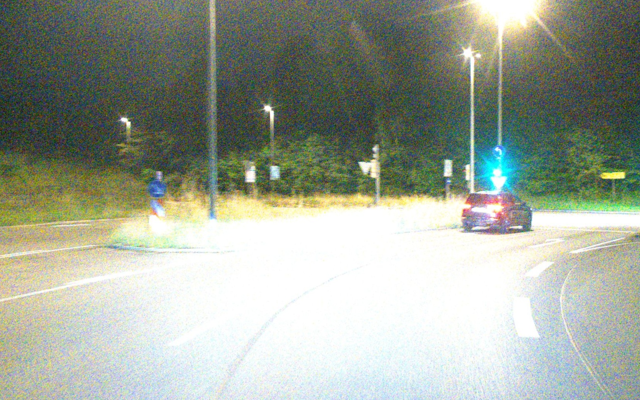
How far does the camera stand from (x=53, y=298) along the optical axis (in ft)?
29.6

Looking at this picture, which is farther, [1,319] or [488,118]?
[488,118]

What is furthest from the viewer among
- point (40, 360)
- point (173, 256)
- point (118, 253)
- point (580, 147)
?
point (580, 147)

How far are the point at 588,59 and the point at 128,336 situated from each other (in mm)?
60399

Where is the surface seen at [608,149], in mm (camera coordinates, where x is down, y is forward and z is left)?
(-4081, 55694, -24548)

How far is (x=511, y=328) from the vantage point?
788 cm

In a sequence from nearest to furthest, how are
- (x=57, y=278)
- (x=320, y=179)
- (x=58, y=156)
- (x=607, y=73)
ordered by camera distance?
(x=57, y=278) → (x=58, y=156) → (x=607, y=73) → (x=320, y=179)

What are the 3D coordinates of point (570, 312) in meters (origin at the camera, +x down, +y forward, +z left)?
(1.49, 9.09, -3.46)

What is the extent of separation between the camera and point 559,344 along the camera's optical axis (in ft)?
23.2

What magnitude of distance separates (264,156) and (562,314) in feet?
235

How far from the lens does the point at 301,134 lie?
80.1m

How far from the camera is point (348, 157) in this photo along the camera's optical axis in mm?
73427

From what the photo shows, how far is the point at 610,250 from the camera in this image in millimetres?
18918

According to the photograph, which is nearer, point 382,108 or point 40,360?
point 40,360

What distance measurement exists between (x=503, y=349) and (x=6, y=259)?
1037cm

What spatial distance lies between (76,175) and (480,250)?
23542 millimetres

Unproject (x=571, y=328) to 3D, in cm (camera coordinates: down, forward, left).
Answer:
(148, 799, -305)

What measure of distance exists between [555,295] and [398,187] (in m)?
59.8

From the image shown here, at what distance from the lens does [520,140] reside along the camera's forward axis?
61.8 metres

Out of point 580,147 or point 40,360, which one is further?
point 580,147

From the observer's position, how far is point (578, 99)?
6148 centimetres

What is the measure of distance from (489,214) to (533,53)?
4257 cm

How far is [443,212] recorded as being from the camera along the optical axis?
28.3 meters
